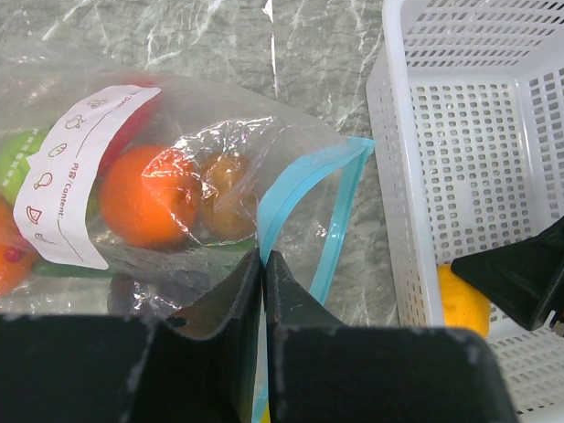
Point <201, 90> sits 30.4 cm from the camera.
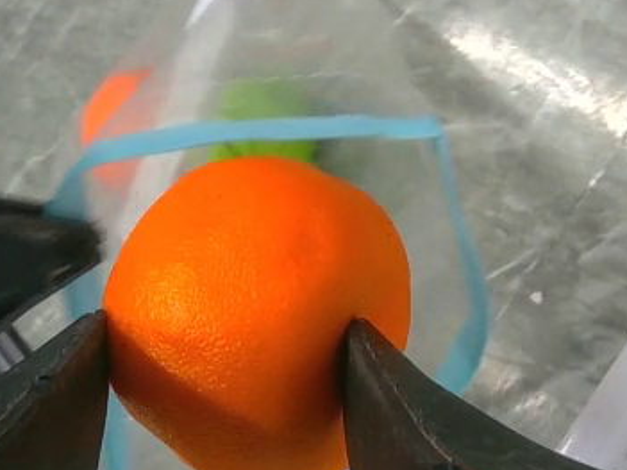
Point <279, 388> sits 13.1 cm from the camera.
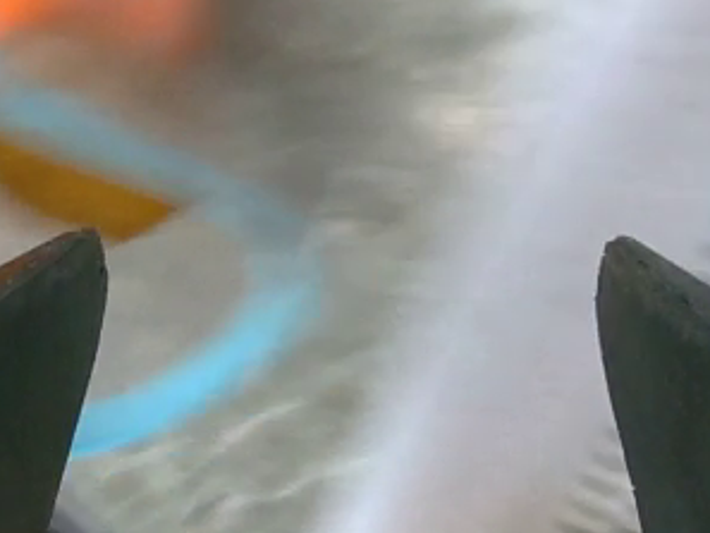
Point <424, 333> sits 32.1 cm from the camera.
